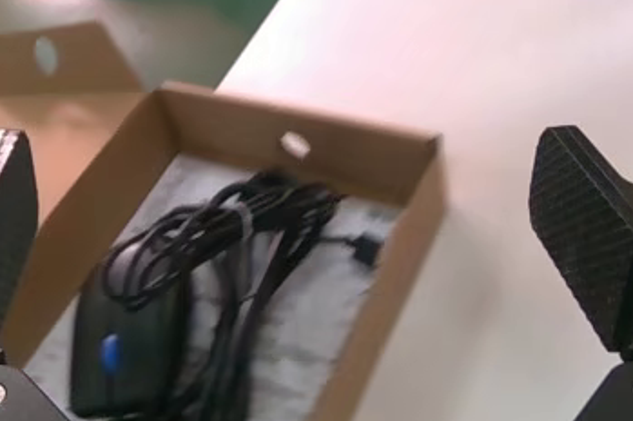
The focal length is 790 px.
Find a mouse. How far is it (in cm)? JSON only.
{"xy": [131, 342], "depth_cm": 36.7}
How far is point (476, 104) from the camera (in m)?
0.472
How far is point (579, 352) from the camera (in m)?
0.345
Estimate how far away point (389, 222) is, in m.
0.423
